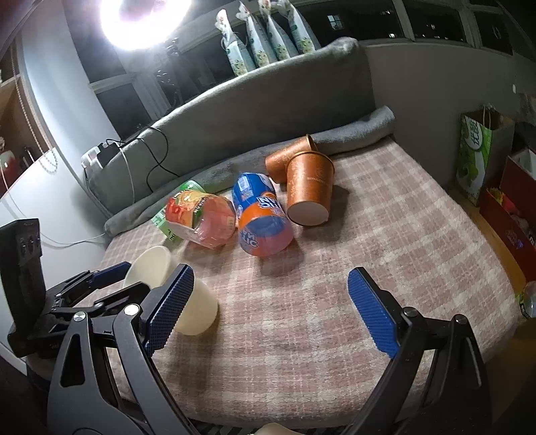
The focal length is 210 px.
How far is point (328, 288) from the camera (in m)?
0.193
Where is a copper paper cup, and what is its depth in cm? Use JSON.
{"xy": [310, 171], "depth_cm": 25.5}
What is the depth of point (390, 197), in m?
0.244
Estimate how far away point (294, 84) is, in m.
0.338
